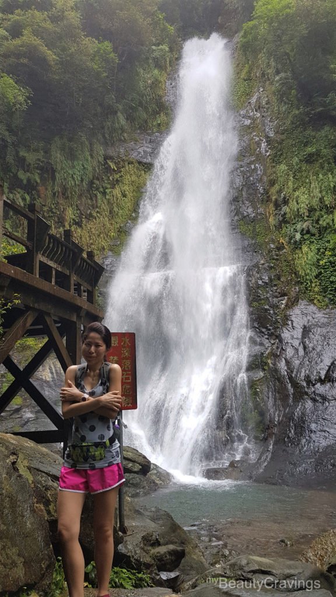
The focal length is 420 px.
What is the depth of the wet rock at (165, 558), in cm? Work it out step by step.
Edges: (149, 554), (185, 554)
Physical span ≈ 37.9 cm
Apparent span = 185 − 149 = 36 px
Depth = focal length × physical span / apparent span = 420 × 37.9 / 36 = 442.2 cm
